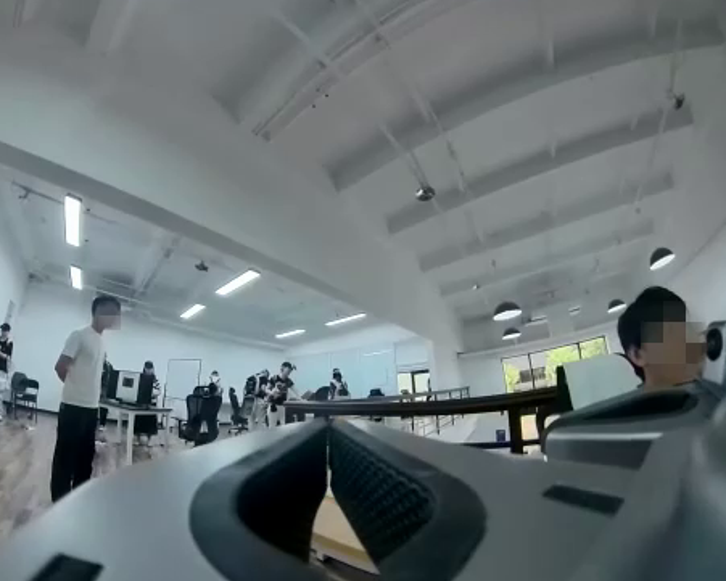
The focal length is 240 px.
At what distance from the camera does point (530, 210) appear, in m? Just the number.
3.57
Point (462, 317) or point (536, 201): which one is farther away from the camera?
point (462, 317)
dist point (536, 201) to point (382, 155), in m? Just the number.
2.60
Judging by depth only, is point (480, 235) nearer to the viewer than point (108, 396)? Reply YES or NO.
NO
